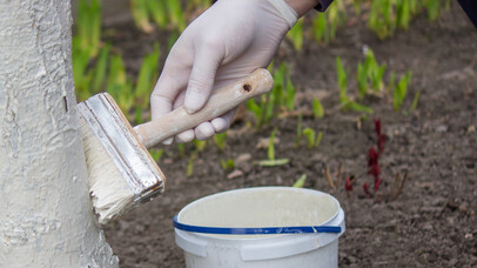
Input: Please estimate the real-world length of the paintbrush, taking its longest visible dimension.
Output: 195 millimeters.
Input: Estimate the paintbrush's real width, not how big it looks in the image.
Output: 103 millimeters.
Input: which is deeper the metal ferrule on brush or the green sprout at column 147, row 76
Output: The green sprout.
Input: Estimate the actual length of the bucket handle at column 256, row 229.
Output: 157 millimeters.
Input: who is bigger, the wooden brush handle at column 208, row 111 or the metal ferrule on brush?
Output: The wooden brush handle.
